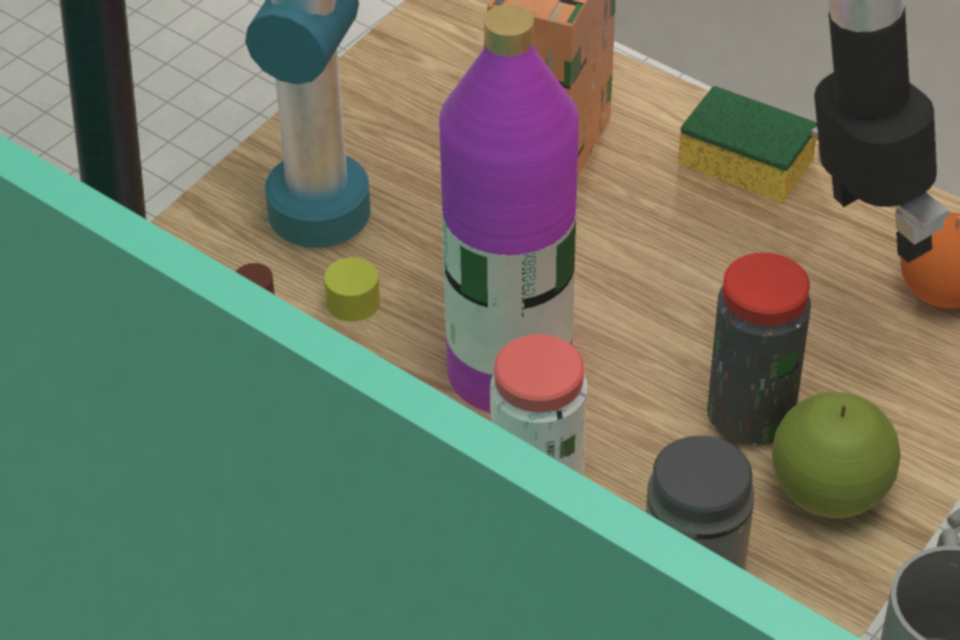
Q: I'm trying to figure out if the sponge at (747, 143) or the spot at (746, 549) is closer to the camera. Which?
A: spot at (746, 549)
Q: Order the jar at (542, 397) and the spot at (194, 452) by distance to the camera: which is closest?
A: spot at (194, 452)
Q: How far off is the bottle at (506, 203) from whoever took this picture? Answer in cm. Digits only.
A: 137
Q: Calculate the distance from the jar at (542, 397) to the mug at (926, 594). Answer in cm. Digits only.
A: 27
